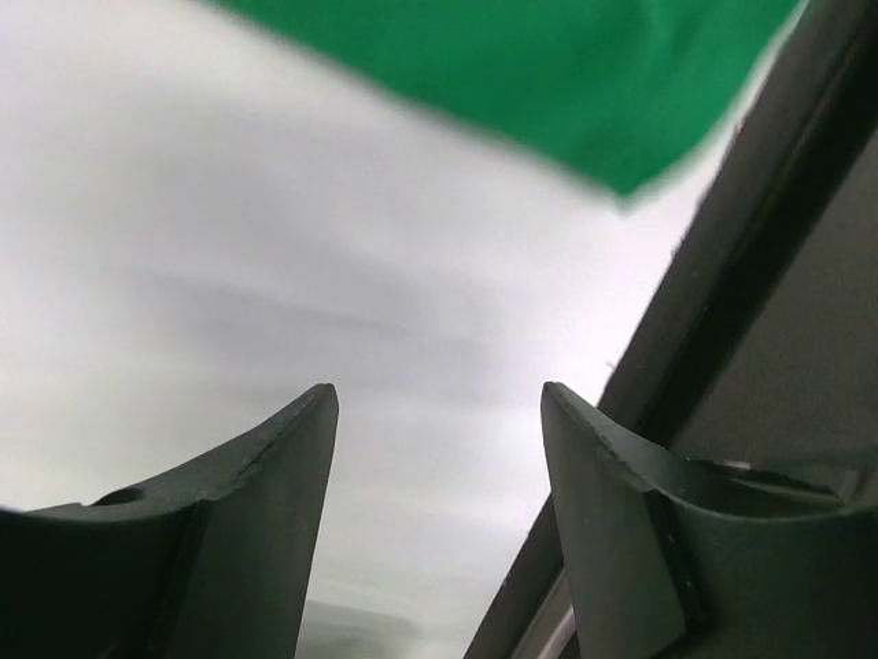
Q: Along the gripper's axis, how far is the green cloth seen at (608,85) ahead of the jaws?
A) 6.3 centimetres B) 3.4 centimetres
A: A) 6.3 centimetres
Q: Does the hand's line of travel pass the green cloth at a distance of 3 centimetres or less?
A) No B) Yes
A: A) No
